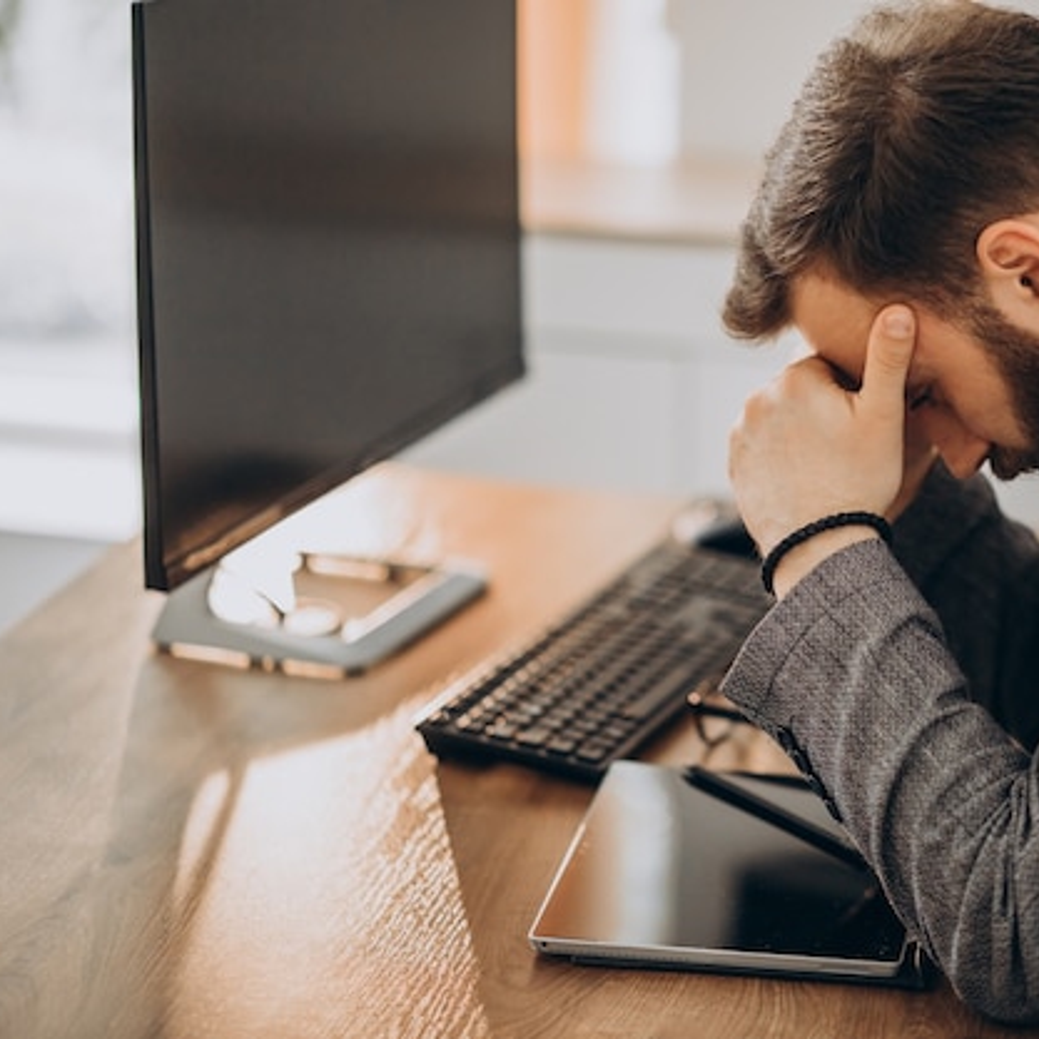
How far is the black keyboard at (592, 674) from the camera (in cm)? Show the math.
Edge pixels: (471, 762), (756, 562)
Physical size: about 26.5 cm
Apparent size = sqrt((756 - 471)^2 + (762 - 562)^2) = 348 px
Focal length: about 1990 px
Distance from the camera = focal length * physical size / apparent size = 1990 * 26.5 / 348 = 151.5 cm
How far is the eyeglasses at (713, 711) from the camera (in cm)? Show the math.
Edge pixels: (695, 688), (728, 738)
Physical size: about 4.4 cm
Apparent size = sqrt((728 - 695)^2 + (738 - 688)^2) = 60 px
Distance from the camera = focal length * physical size / apparent size = 1990 * 4.4 / 60 = 145.9 cm
